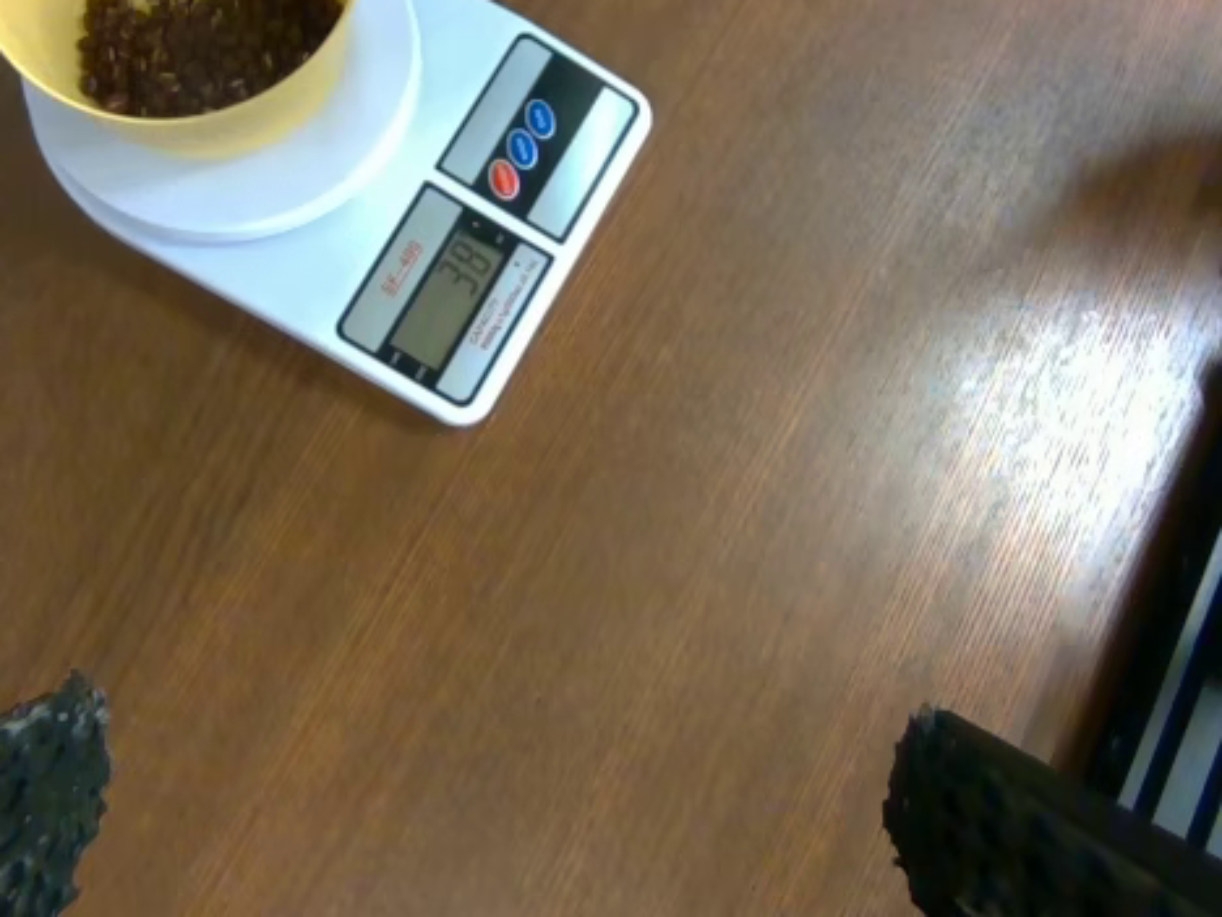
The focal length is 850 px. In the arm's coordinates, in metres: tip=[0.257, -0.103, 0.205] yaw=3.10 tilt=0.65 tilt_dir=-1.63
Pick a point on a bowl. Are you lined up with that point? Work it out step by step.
Bowl: at (236, 134)
Where the gripper would land, going straight down: (498, 655)
Gap right in the image ≈ -0.086 m
Gap up in the image ≈ 0.163 m
Image right, in the arm's axes = (cos(yaw), sin(yaw)) = (cos(3.10), sin(3.10)) = (-0.999, 0.042)
Image up, in the arm's axes = (-sin(yaw), cos(yaw)) = (-0.042, -0.999)
Move = gap right × image right + gap up × image up = -0.086 × (-0.999, 0.042) + 0.163 × (-0.042, -0.999) = (0.079, -0.166) m
New position = tip + move = (0.257, -0.103) + (0.079, -0.166) = (0.336, -0.269) m
Distance to move = √(0.079² + (-0.166)²) = 0.184 m
Lined up (within 0.02 m)? 0.184 ≥ 0.02, so no
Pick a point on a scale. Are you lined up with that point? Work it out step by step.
Scale: at (392, 233)
Where the gripper would land, going straight down: (498, 655)
Gap right in the image ≈ -0.041 m
Gap up in the image ≈ 0.150 m
Image right, in the arm's axes = (cos(yaw), sin(yaw)) = (cos(3.10), sin(3.10)) = (-0.999, 0.042)
Image up, in the arm's axes = (-sin(yaw), cos(yaw)) = (-0.042, -0.999)
Move = gap right × image right + gap up × image up = -0.041 × (-0.999, 0.042) + 0.150 × (-0.042, -0.999) = (0.035, -0.152) m
New position = tip + move = (0.257, -0.103) + (0.035, -0.152) = (0.292, -0.255) m
Distance to move = √(0.035² + (-0.152)²) = 0.156 m
Lined up (within 0.02 m)? 0.156 ≥ 0.02, so no
